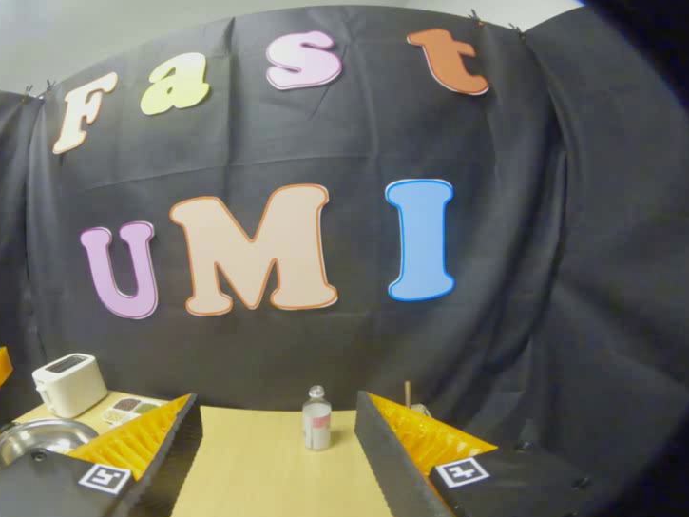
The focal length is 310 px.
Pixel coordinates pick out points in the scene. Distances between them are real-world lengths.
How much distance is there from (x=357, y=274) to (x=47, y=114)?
50.26 inches

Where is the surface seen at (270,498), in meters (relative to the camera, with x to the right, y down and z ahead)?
(-0.103, 0.510, 0.392)

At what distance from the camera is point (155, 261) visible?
652 millimetres

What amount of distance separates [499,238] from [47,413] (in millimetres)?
1380

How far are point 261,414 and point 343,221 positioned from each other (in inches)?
24.40

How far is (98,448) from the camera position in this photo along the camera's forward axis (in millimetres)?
61

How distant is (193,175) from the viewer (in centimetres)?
63.5

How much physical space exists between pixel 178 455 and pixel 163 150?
775 millimetres

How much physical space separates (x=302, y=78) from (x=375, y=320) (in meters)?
0.710

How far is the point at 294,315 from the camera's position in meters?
0.698

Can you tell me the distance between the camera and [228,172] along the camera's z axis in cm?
64.2

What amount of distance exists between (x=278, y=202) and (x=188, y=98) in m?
0.416

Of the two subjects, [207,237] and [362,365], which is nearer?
[207,237]

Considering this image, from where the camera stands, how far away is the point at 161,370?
684mm

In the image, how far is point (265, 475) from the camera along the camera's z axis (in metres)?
0.465

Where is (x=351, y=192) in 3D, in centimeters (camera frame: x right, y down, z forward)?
(2.0, -17.0, 68.8)

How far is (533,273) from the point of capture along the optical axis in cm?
74.7

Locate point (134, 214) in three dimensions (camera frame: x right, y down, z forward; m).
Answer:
(-0.523, -0.138, 0.636)

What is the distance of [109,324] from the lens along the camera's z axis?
660 mm
